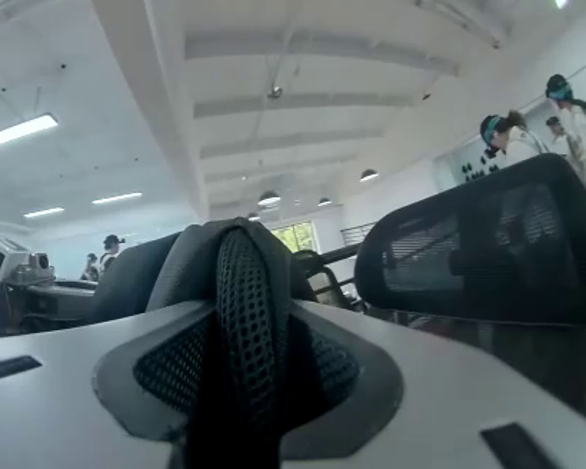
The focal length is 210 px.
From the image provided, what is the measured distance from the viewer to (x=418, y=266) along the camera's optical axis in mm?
330

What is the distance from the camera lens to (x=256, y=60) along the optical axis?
252.3 cm

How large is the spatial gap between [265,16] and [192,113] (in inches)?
83.93

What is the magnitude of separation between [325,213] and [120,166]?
6628mm

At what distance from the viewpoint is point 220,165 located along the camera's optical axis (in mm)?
5437

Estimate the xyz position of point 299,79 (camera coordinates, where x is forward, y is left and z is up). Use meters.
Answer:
(3.261, -0.215, 2.712)

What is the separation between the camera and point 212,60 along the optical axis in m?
2.256

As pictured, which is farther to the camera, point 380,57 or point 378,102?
point 378,102

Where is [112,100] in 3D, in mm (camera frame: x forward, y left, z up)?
(2098, 2633, 1922)

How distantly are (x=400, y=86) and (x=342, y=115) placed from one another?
1567mm

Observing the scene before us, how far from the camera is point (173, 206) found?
18.190 feet

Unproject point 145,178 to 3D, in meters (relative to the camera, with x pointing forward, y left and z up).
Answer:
(4.721, 3.882, 1.403)

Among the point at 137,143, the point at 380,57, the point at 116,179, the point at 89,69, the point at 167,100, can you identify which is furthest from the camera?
the point at 116,179

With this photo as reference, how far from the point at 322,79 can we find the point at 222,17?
2.319 meters

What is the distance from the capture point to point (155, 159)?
13.548ft

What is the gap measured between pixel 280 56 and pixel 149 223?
5.311 meters

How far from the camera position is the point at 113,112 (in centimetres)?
232.4

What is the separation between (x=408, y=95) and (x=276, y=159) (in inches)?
158.33

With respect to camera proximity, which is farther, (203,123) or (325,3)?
(203,123)

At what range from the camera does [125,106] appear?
2.324m

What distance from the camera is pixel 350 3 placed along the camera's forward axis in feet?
5.911

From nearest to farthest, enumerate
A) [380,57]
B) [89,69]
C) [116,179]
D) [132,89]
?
[132,89] → [89,69] → [380,57] → [116,179]

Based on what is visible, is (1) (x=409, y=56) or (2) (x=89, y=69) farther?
(1) (x=409, y=56)
